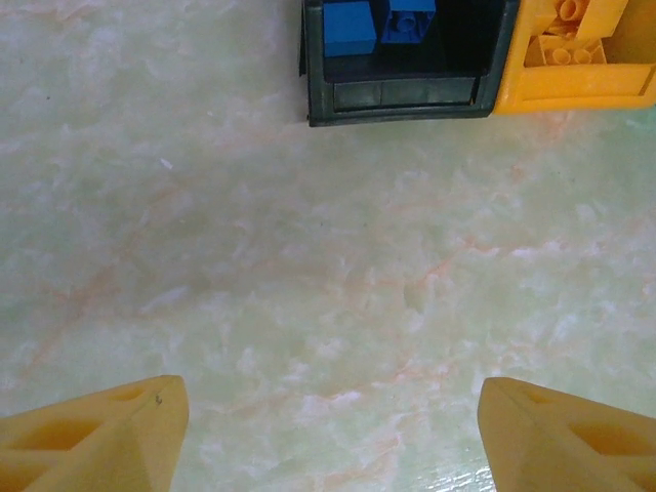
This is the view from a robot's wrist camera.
If the orange bin near 581,53 were slid sideways to the nearer side edge of the photo, which edge would it reach, left or right? right
From the camera's view, which side of the gripper, left or right, is opposite the side the blue brick near 404,21 is on? left
